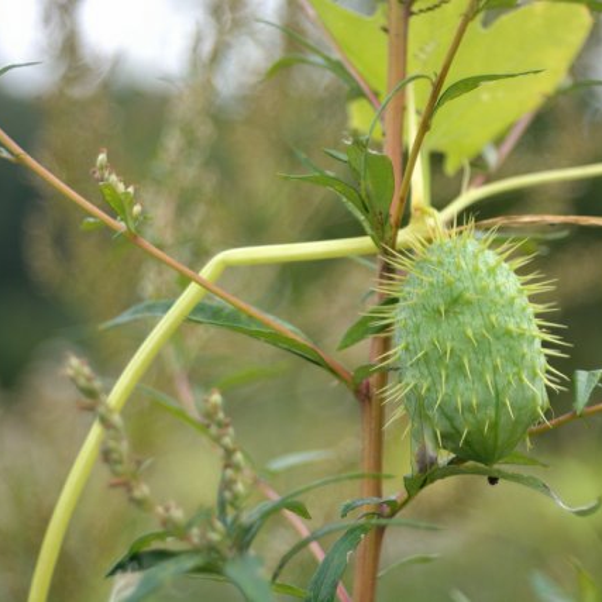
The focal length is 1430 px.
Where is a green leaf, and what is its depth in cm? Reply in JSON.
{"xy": [229, 323], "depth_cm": 28.8}
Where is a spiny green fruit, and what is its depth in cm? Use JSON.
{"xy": [468, 347], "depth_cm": 28.0}
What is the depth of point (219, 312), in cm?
29.9
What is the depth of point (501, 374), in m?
0.277
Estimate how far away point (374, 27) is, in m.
0.333
